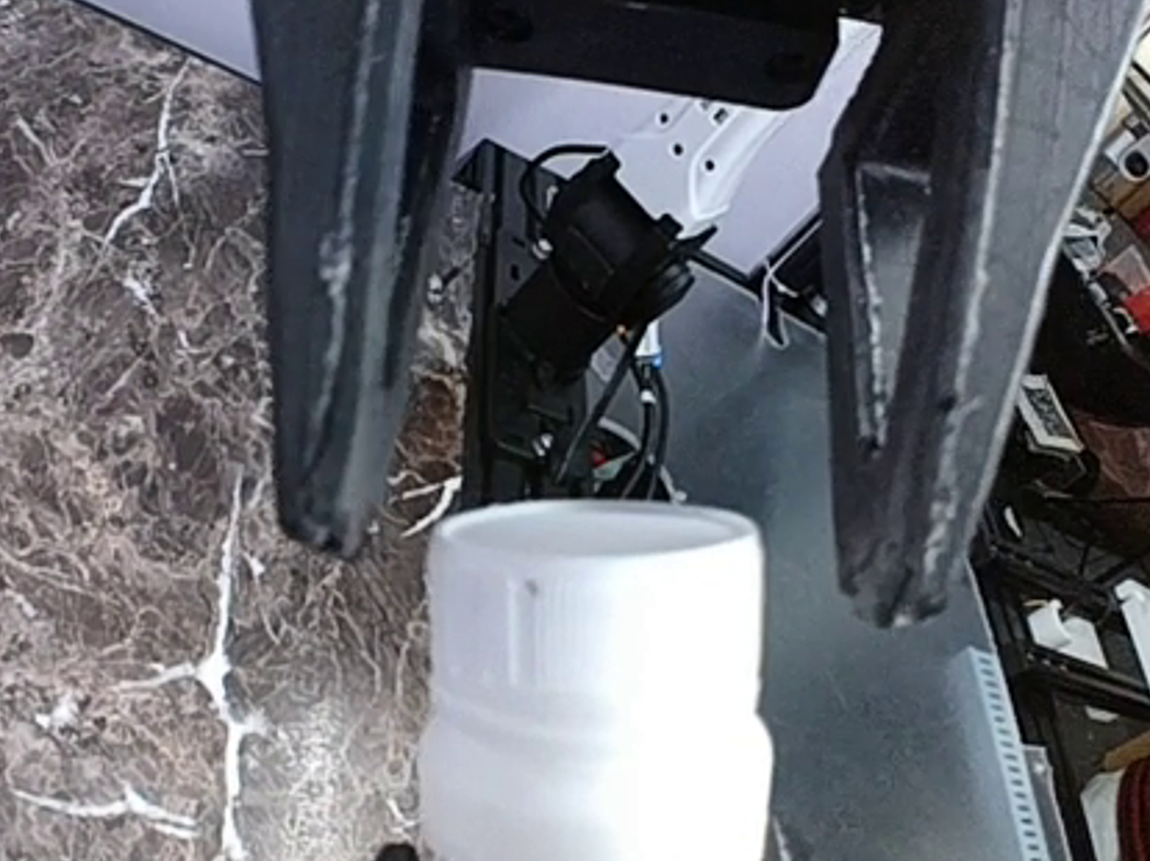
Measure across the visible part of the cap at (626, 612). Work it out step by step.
Actual span ≈ 2.7 cm
Opposite edges: (431, 612), (759, 612)
Span in the image = 759 − 431 = 328 px
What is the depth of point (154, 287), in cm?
46.3
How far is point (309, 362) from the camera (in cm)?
7.3
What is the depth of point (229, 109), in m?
0.585
